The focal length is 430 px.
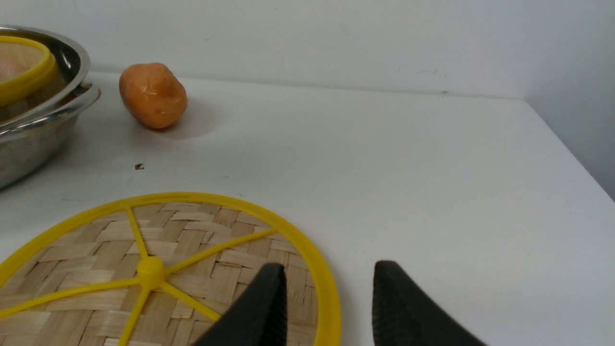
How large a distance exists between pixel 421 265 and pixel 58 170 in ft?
1.058

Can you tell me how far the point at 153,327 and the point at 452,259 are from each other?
0.697ft

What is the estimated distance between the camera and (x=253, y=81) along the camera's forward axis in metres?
0.568

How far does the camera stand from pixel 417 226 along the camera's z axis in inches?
14.02

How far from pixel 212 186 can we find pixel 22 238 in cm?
14.4

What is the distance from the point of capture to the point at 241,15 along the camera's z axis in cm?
51.8

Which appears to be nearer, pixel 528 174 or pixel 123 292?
pixel 123 292

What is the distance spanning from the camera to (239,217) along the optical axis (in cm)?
32.8

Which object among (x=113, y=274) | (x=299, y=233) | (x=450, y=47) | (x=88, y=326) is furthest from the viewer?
(x=450, y=47)

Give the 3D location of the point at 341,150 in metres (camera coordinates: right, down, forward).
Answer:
(0.026, -0.031, 0.443)

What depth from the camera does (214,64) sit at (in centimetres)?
55.8

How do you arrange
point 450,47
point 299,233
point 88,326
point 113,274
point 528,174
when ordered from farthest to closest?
point 450,47 → point 528,174 → point 299,233 → point 113,274 → point 88,326

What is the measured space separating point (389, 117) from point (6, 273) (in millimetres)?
388

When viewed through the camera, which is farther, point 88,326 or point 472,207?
point 472,207

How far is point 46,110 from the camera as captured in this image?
0.326 metres

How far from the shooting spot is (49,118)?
315mm

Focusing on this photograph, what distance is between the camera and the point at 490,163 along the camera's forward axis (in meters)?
0.438

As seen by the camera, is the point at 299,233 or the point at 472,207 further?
the point at 472,207

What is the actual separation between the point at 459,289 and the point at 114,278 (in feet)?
0.736

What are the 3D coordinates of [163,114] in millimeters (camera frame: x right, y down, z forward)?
(-150, -65, 429)

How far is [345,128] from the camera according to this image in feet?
1.576

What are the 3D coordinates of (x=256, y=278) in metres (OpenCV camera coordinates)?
(-0.014, 0.023, 0.104)

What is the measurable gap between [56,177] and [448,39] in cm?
44.2
